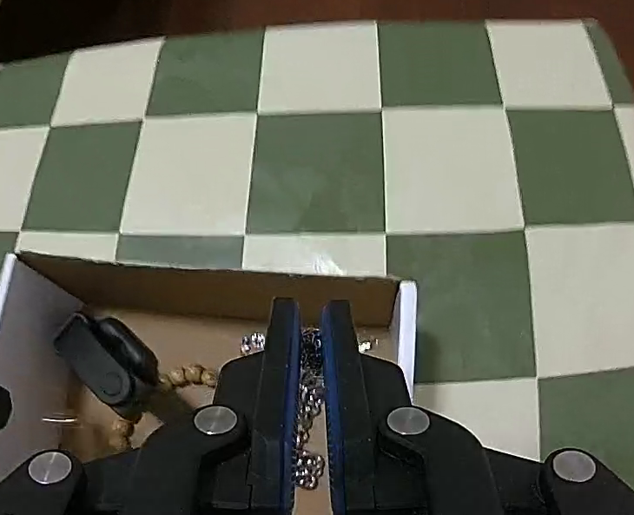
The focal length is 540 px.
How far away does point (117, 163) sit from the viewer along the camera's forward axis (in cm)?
31.8

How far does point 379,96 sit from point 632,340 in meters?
0.21

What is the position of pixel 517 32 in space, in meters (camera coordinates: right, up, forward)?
(0.138, 0.149, 0.324)

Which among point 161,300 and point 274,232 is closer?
point 161,300

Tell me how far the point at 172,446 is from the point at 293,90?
282 millimetres

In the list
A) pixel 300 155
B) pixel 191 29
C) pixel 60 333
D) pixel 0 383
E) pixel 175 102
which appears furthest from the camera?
pixel 191 29

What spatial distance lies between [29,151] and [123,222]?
102 mm

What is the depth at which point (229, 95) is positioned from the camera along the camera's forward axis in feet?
1.07

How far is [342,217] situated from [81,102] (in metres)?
0.20

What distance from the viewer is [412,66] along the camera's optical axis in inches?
12.66

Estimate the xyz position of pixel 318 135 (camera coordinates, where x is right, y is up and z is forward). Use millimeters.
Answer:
(1, 72, 310)

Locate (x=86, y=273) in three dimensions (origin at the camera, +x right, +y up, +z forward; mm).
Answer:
(-105, -10, 230)

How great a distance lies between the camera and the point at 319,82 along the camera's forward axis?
324 mm

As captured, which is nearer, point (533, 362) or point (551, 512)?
point (551, 512)

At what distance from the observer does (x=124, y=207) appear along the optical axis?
306 millimetres

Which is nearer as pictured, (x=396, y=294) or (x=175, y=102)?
(x=396, y=294)

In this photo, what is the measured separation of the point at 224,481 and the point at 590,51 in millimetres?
357

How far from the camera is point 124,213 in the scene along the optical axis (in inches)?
12.01

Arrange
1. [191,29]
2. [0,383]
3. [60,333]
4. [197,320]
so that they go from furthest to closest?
[191,29], [197,320], [60,333], [0,383]

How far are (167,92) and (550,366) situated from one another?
285mm

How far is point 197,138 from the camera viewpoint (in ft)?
1.04

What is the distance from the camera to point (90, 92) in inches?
13.45

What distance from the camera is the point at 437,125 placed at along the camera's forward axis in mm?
305
